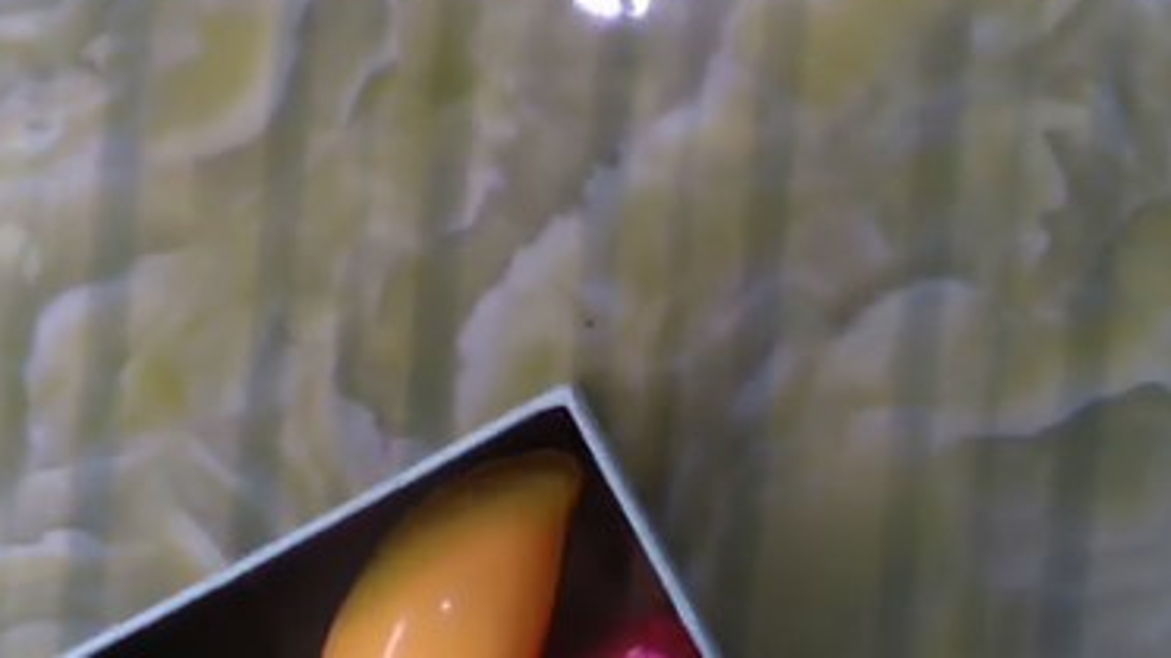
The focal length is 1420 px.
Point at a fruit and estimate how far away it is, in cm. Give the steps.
Position in the image: (448, 606)
Edge pixels: (362, 571), (547, 620)
Span in pixels = sqrt((547 - 362)^2 + (620 - 571)^2) = 191 px
Real span: about 4.3 cm
Distance from the camera = focal length * real span / span in pixels = 1420 * 4.3 / 191 = 32.0 cm
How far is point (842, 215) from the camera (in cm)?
34.5
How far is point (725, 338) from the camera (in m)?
0.346
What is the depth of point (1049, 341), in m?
0.345
